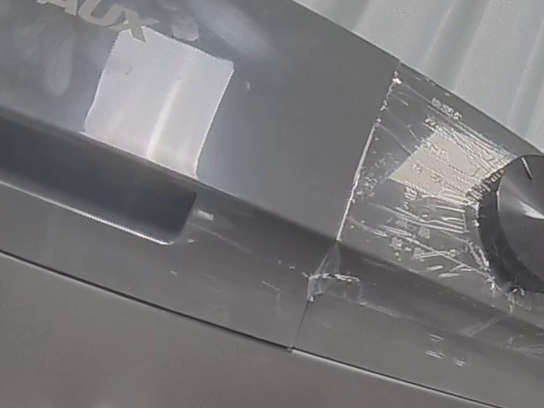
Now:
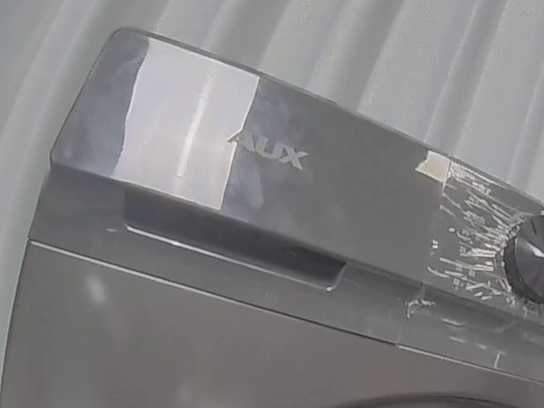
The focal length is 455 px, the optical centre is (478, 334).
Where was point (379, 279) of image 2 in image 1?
[259, 229]
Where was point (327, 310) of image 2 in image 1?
[168, 279]
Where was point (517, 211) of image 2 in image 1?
[499, 149]
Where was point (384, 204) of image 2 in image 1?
[281, 108]
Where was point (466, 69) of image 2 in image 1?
[444, 59]
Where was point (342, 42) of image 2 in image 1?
hidden
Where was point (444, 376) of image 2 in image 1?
[375, 405]
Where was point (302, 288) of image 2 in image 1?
[126, 238]
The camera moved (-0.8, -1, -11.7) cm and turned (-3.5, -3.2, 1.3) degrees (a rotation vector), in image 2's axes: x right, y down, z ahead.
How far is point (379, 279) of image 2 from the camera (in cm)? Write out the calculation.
In image 1: (259, 229)
Lens distortion: too large to triangulate
Depth ≈ 25.6 cm
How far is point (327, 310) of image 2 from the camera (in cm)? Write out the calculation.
In image 1: (168, 279)
Lens distortion: too large to triangulate
Depth ≈ 25.0 cm
